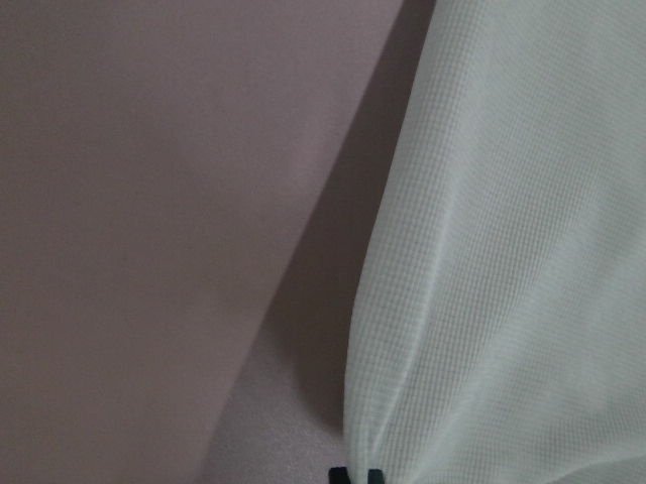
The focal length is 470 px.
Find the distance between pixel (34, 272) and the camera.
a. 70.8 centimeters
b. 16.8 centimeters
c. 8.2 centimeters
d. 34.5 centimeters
b. 16.8 centimeters
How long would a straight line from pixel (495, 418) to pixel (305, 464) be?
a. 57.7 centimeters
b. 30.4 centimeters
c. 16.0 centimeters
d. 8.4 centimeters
d. 8.4 centimeters
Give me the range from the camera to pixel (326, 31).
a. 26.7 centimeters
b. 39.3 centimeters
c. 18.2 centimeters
c. 18.2 centimeters
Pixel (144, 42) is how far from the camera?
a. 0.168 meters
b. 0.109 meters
a. 0.168 meters
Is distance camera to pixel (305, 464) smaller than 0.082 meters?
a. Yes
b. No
b. No
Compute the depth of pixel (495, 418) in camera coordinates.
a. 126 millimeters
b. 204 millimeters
b. 204 millimeters
